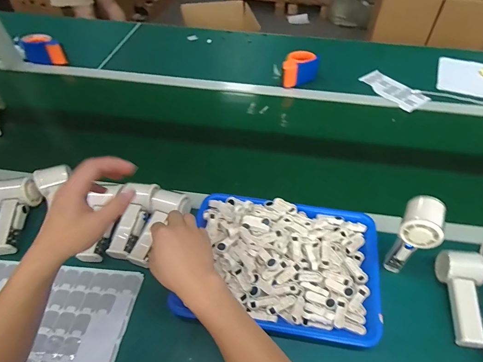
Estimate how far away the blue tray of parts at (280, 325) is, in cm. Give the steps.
Edge pixels: (167, 296), (381, 332)
Physical size ≈ 38.0 cm
Apparent size = √((381 - 167)² + (332 - 296)²) = 217 px
Focal length ≈ 310 px
Depth = focal length × physical size / apparent size = 310 × 38.0 / 217 = 54.3 cm
